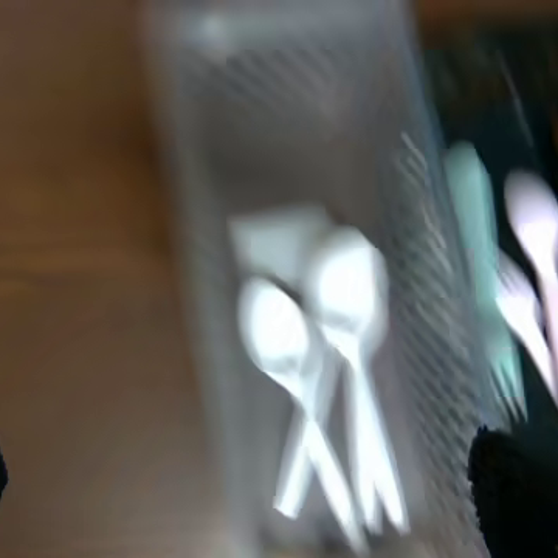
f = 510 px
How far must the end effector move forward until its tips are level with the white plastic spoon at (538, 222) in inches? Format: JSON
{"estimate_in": 8.9}
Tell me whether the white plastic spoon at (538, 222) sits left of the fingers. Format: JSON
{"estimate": false}
